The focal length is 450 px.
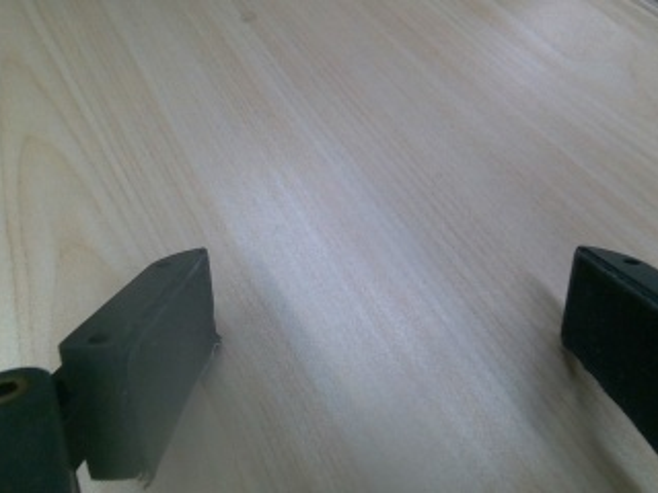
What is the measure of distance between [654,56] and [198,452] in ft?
0.580

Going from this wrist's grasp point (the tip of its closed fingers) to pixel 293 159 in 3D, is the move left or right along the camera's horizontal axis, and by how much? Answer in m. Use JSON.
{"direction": "left", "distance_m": 0.024}

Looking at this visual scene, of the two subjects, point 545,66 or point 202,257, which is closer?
point 202,257

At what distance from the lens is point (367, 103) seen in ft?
0.449

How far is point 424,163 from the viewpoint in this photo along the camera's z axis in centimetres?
12.4

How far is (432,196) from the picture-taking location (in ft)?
0.389

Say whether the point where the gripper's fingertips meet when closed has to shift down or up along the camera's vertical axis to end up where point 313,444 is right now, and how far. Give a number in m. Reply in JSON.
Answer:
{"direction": "down", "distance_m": 0.034}

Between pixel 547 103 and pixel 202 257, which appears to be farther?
pixel 547 103

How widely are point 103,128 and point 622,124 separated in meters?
0.155

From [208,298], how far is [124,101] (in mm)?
87

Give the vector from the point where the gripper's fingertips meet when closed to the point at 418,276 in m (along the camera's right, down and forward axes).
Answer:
(0.008, 0.001, -0.005)

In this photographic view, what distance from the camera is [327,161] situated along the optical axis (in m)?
0.126

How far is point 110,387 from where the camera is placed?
6.0cm

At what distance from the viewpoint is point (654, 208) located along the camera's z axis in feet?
0.372

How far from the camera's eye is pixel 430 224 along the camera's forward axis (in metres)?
0.114

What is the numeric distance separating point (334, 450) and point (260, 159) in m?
0.079

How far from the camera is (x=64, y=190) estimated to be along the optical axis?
0.417 feet

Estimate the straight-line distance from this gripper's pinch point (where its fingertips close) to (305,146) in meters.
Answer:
0.044

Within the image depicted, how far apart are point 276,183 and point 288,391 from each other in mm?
56

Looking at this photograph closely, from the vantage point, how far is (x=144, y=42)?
15.7cm

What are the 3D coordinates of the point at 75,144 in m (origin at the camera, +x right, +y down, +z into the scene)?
(-0.075, -0.030, 0.135)

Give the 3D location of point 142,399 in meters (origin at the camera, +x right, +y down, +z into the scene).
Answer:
(-0.026, 0.022, 0.064)

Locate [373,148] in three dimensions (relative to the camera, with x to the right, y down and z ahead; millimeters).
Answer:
(13, -28, 128)

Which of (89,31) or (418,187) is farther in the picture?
(89,31)

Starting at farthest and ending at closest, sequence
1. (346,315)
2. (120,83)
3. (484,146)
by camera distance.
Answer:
(120,83) > (484,146) > (346,315)

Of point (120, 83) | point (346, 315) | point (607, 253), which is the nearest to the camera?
point (607, 253)
